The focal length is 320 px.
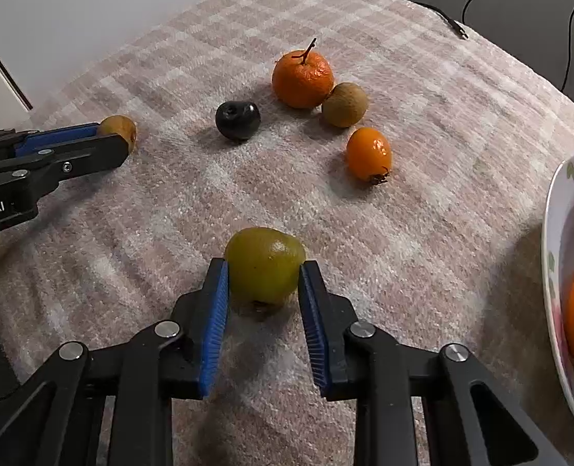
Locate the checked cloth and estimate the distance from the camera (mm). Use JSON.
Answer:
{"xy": [439, 80], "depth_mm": 199}

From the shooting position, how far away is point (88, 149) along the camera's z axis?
132 mm

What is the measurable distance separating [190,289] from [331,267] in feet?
0.211

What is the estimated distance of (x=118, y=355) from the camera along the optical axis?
7.1 centimetres

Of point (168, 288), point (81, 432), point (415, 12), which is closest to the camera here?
point (81, 432)

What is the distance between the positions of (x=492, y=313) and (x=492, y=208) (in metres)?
0.060

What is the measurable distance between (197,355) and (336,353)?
0.035m

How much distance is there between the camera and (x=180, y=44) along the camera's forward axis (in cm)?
22.4

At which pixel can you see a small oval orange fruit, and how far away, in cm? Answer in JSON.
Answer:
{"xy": [368, 155], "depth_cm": 15.3}

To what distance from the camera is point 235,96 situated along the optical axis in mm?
192

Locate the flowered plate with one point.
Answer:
[568,224]

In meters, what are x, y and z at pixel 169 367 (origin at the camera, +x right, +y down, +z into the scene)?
(-0.028, 0.034, 0.071)

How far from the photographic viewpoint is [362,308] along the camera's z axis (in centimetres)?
13.4

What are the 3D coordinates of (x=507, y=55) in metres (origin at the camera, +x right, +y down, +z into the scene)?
(0.224, -0.161, 0.220)

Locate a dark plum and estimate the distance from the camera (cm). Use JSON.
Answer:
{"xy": [237, 119], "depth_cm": 16.2}

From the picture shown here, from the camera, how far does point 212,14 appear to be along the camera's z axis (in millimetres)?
245

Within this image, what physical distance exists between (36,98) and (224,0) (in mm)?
218

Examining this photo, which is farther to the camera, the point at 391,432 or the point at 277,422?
the point at 277,422

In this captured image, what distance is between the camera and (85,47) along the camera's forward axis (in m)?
0.223

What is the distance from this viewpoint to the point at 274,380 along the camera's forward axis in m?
0.122

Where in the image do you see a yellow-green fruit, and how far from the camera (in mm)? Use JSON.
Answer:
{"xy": [264, 263], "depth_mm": 119}

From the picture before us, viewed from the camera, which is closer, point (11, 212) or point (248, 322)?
point (11, 212)
